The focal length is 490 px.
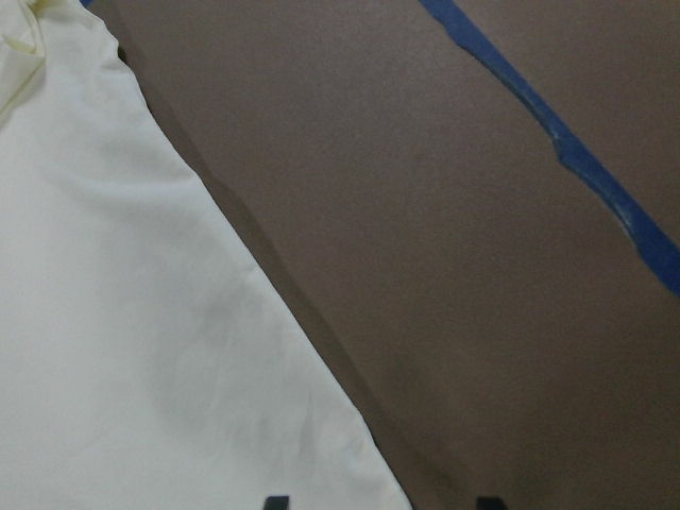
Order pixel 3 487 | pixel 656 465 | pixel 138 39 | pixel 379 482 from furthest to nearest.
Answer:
pixel 138 39 → pixel 3 487 → pixel 379 482 → pixel 656 465

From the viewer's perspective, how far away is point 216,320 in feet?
0.69

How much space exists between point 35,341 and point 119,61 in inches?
6.11

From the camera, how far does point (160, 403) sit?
0.21 meters

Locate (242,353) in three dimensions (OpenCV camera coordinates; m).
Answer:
(-0.041, 0.041, 0.202)

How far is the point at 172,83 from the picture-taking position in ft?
0.84

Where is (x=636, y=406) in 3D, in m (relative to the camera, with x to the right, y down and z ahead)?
(0.090, 0.047, 0.149)

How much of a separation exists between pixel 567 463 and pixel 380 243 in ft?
0.32

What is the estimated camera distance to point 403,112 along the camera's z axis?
200 mm

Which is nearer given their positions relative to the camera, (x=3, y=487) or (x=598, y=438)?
(x=598, y=438)

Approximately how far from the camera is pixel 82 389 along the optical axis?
9.12 inches

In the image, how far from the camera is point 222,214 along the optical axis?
0.721 feet

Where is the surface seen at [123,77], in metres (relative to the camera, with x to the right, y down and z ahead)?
(-0.117, -0.095, 0.264)

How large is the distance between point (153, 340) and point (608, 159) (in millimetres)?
197

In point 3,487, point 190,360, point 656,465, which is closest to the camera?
point 656,465

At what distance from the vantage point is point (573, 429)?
154 millimetres

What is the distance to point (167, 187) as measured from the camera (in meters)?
0.23

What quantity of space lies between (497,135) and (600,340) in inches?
3.15

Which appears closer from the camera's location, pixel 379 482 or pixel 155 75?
pixel 379 482

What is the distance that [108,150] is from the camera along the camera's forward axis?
0.841ft

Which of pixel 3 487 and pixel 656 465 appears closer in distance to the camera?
pixel 656 465

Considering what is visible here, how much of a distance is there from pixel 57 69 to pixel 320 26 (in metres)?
0.17

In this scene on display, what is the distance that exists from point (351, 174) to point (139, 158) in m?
0.11
